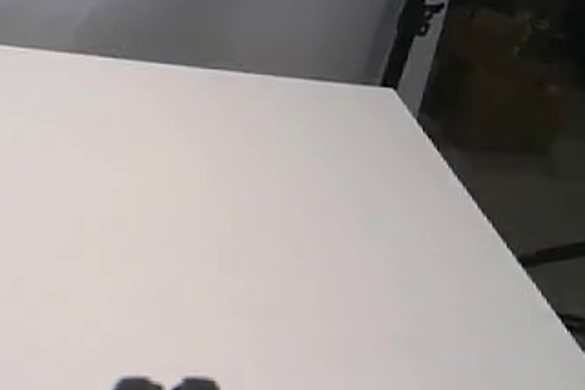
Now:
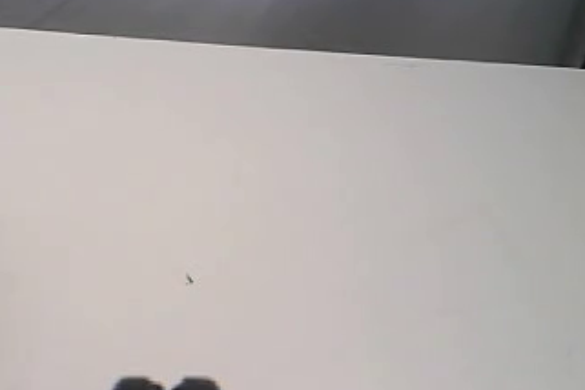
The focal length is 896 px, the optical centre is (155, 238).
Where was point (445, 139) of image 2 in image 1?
[248, 147]
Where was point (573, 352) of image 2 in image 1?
[354, 347]
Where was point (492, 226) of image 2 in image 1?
[287, 230]
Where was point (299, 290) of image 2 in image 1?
[102, 293]
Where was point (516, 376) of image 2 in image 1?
[303, 371]
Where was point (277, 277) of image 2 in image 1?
[81, 281]
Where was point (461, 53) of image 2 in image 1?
[273, 67]
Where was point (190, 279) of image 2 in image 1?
out of view
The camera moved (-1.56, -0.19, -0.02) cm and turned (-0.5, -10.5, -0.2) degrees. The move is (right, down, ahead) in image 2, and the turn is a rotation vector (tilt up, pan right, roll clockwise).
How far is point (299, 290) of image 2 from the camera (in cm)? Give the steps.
In image 1: (102, 293)
Lens distortion: small
Without the rotation = (102, 293) rotated by (0.5, 10.5, 0.2) degrees = (267, 286)
Disparity in x = 267 - 299 = -32 px
Pixels from centre = 267 - 155 = 112 px
Depth = (focal length * move right - pixels from centre * move ahead) / disparity = (896 * (-1.56) - 112 * (-0.02)) / (-32) = (-1397.76 - (-2.24)) / (-32) = -1395.52 / (-32) = 43.6 cm
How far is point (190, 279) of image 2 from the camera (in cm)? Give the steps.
In image 1: out of view, so can't triangulate
Depth ≈ 43.7 cm
